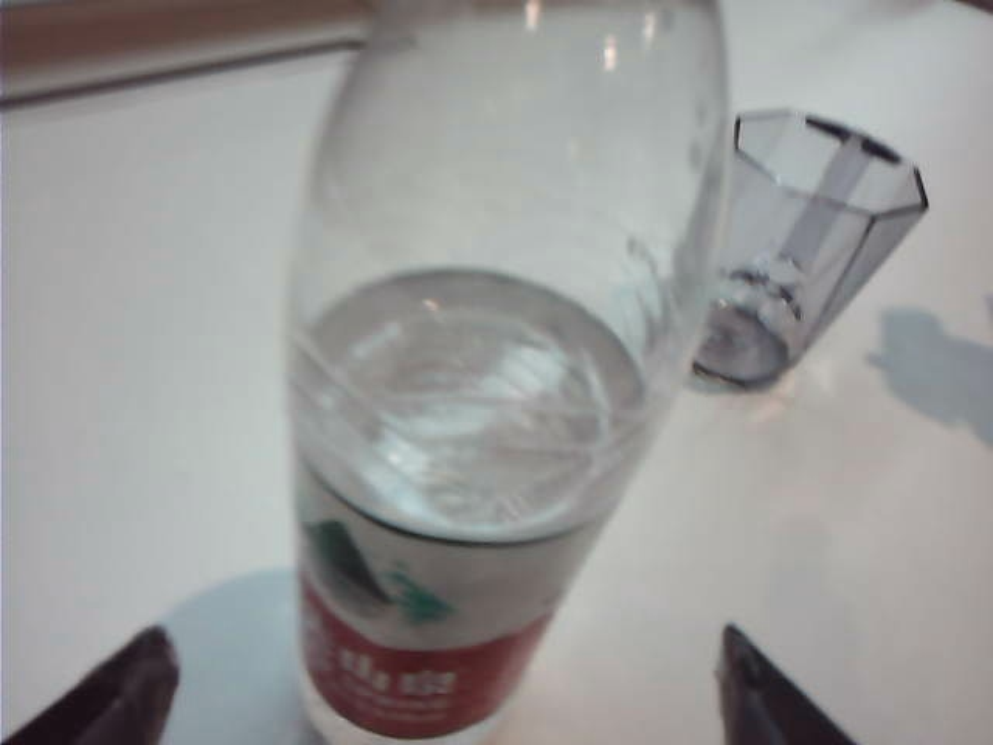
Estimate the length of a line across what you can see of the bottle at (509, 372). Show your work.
Actual span ~ 17.6 cm
Edge pixels: (289, 372), (683, 372)
Span in the image = 683 - 289 = 394 px
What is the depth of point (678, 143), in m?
0.501
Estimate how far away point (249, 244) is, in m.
0.342
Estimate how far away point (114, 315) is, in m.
0.295
